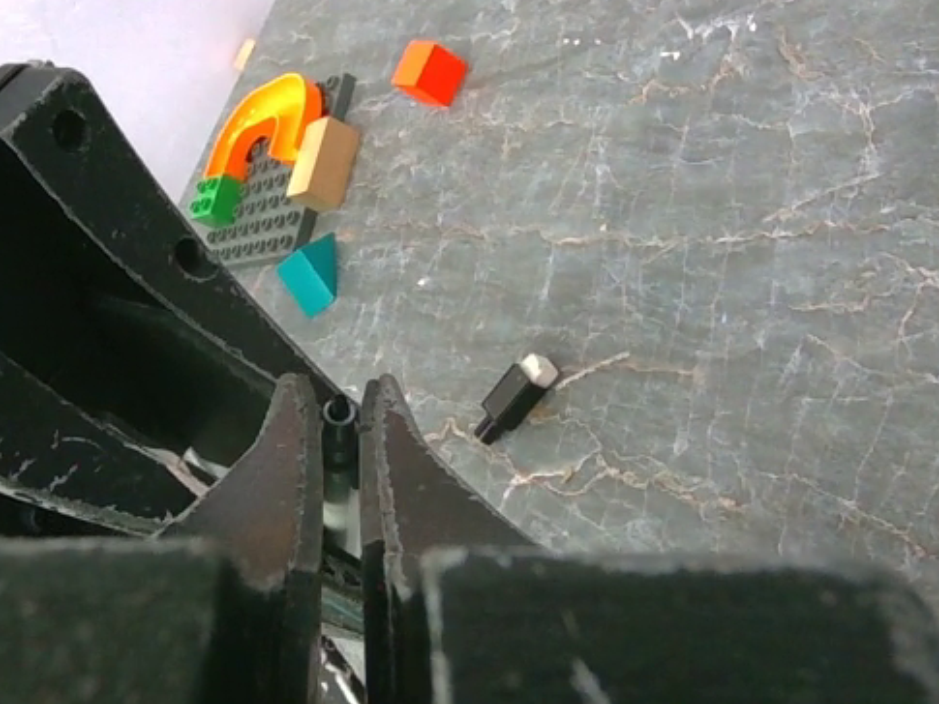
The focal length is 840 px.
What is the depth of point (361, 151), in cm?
50.3
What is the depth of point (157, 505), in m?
0.14
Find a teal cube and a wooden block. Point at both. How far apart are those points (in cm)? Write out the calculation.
Teal cube: pixel (310, 262), depth ~ 46.8 cm
Wooden block: pixel (316, 188), depth ~ 49.1 cm
Offset in the image plane ~ 4.4 cm
Depth offset = 49.1 - 46.8 = 2.3 cm
Distance = sqrt(offset in the image plane**2 + depth offset**2) = sqrt(4.4**2 + 2.3**2) = 5.0 cm
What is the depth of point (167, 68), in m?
0.77
